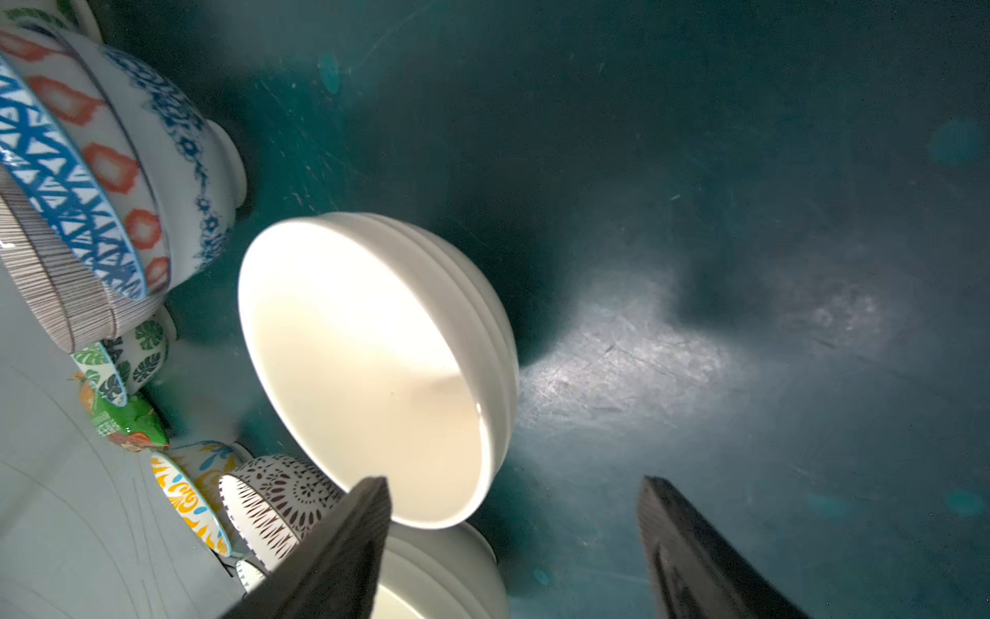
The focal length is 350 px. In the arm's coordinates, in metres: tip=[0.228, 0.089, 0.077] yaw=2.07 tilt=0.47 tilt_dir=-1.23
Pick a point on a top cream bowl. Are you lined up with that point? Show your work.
Top cream bowl: pixel (386, 370)
Spot straight below the gripper: (577, 366)
Error right in the picture ≈ -0.089 m
Error up in the picture ≈ -0.012 m
Picture right, in the arm's axes = (cos(yaw), sin(yaw)) = (cos(2.07), sin(2.07)) = (-0.479, 0.878)
Picture up, in the arm's axes = (-sin(yaw), cos(yaw)) = (-0.878, -0.479)
Move = error right × picture right + error up × picture up = -0.089 × (-0.479, 0.878) + (-0.012) × (-0.878, -0.479) = (0.053, -0.072) m
Target = tip + move = (0.228, 0.089) + (0.053, -0.072) = (0.281, 0.017) m
Distance to move = √(0.053² + (-0.072)²) = 0.089 m
Lined up (within 0.02 m)? 0.089 ≥ 0.02, so no
